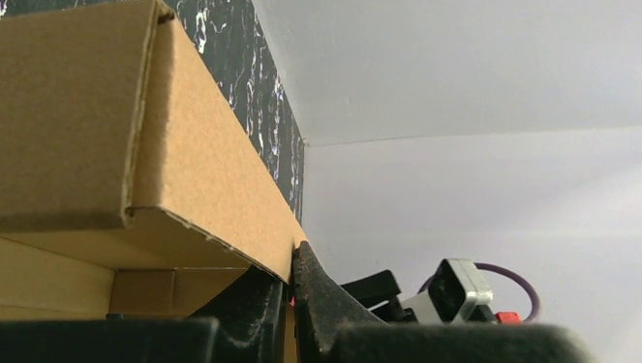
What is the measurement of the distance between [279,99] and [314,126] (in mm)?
212

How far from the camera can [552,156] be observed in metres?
0.920

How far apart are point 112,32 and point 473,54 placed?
75.9cm

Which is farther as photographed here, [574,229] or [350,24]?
[574,229]

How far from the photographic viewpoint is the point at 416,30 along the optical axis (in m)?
0.686

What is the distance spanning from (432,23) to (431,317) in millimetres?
504

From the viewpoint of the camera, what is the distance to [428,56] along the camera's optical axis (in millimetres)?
742

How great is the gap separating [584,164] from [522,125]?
147 millimetres

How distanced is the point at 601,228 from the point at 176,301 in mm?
878

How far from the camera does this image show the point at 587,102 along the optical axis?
849 mm

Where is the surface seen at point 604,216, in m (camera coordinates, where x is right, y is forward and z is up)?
(0.559, 0.853, -0.070)

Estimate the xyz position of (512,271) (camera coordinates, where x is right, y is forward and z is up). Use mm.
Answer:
(374, 834, -177)

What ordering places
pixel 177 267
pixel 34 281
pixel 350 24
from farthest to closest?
pixel 350 24, pixel 177 267, pixel 34 281

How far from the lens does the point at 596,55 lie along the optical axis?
732 mm

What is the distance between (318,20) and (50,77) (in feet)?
2.139

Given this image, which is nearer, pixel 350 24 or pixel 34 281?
pixel 34 281

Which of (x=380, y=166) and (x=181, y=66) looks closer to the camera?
(x=181, y=66)

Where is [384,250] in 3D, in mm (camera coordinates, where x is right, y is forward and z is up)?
(133, 885, -145)

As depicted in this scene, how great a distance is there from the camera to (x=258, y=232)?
94 millimetres

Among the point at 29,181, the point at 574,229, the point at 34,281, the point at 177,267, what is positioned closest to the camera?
the point at 29,181

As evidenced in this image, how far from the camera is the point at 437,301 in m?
0.328

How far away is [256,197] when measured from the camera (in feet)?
0.315

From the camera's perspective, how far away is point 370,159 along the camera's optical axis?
978 mm
